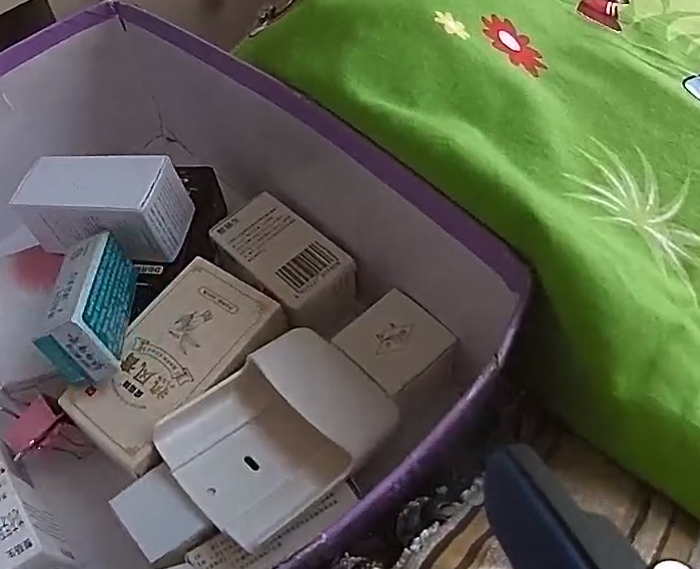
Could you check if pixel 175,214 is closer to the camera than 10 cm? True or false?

false

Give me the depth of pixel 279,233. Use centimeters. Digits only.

30.4

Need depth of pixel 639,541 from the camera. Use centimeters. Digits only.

13.5

